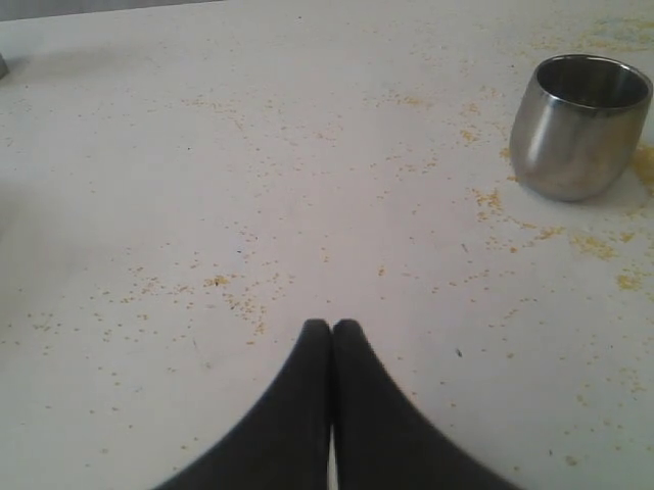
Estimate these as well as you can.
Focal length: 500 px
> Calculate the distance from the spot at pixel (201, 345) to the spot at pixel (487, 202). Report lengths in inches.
As the crow flies, the spot at pixel (201, 345) to the spot at pixel (487, 202) is 8.2 inches.
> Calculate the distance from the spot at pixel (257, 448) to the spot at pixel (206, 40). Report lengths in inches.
As the crow flies, the spot at pixel (257, 448) to the spot at pixel (206, 40) is 22.4 inches.
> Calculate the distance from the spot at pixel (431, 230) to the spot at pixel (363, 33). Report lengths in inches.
As the crow flies, the spot at pixel (431, 230) to the spot at pixel (363, 33) is 12.2 inches.
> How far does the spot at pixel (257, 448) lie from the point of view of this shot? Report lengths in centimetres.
The spot at pixel (257, 448) is at a depth of 6.8 centimetres.
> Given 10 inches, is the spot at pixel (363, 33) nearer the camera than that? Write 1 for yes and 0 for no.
0
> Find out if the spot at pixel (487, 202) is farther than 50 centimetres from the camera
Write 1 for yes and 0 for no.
0
